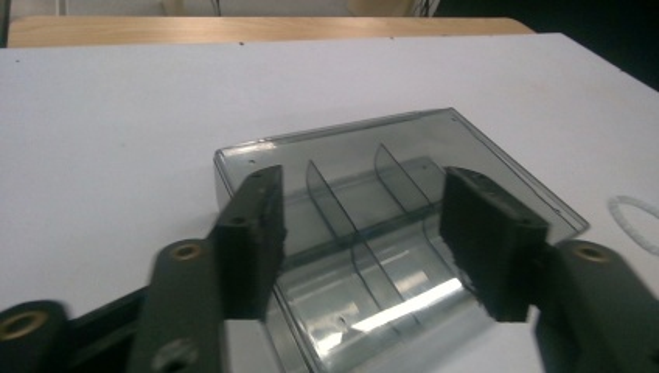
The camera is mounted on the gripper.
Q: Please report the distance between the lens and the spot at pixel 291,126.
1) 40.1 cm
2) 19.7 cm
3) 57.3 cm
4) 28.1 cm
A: 4
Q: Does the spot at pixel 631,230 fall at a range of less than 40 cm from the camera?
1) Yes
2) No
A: 1
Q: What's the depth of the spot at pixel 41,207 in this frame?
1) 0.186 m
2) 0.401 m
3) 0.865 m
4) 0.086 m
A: 1
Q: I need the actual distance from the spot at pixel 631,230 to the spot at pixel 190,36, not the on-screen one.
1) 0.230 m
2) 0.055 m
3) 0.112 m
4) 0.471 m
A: 4
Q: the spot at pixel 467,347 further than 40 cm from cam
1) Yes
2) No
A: 2
